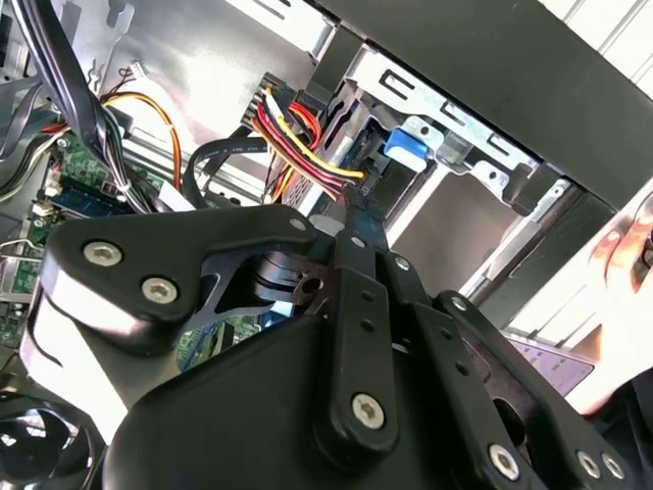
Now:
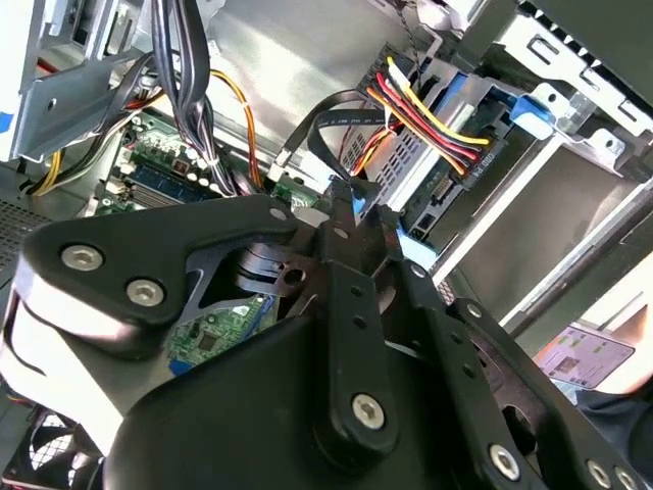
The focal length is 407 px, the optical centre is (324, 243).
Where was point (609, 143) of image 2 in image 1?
[492, 175]
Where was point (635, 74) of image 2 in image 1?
[494, 109]
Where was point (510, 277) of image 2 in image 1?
hidden
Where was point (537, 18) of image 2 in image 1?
[385, 55]
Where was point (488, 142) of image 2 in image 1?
[363, 175]
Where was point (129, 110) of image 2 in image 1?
[48, 134]
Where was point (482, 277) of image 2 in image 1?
hidden
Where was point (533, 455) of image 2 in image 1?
on the gripper
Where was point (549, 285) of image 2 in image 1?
hidden
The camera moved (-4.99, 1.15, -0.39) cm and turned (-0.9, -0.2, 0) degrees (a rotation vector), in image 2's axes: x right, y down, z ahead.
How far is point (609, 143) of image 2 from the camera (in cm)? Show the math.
Same point in image 1: (492, 175)
Lens distortion: small
With the camera's turn undone = (492, 175) rotated by (0.9, 0.2, 0) degrees = (494, 168)
Shift in x = 494 - 609 = -115 px
Pixels from centre = 494 - 324 = 170 px
Depth = (focal length × move right - pixels from centre × move ahead) / shift = (407 × (-4.99) - 170 × (-0.39)) / (-115) = (-2030.93 - (-66.3)) / (-115) = -1964.63 / (-115) = 17.1 cm
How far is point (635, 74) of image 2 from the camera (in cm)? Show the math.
Same point in image 1: (494, 109)
Lens distortion: small
With the camera's turn undone = (494, 109) rotated by (0.9, 0.2, 0) degrees = (497, 102)
Shift in x = 497 - 635 = -138 px
Pixels from centre = 497 - 324 = 173 px
Depth = (focal length × move right - pixels from centre × move ahead) / shift = (407 × (-4.99) - 173 × (-0.39)) / (-138) = (-2030.93 - (-67.47)) / (-138) = -1963.46 / (-138) = 14.2 cm
